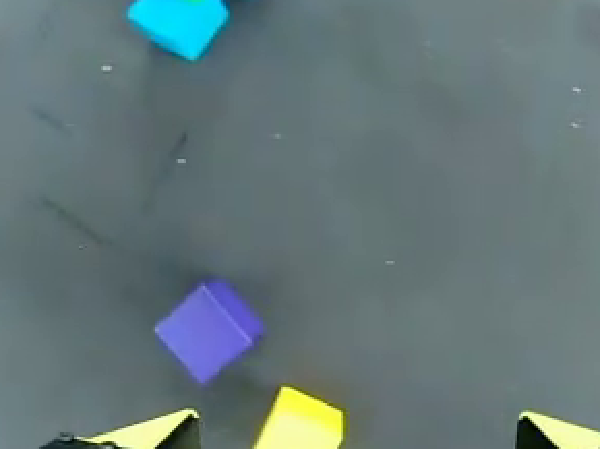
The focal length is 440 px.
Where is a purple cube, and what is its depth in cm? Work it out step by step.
Position in the image: (210, 327)
Edges: (184, 300), (236, 357)
Size in the image = √((236 − 184)² + (357 − 300)²) = 77 px
Actual size ≈ 3.1 cm
Depth = focal length × actual size ÷ size in the image = 440 × 3.1 ÷ 77 = 17.7 cm
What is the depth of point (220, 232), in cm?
19.3
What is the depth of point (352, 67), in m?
0.19
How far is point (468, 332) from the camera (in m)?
0.20
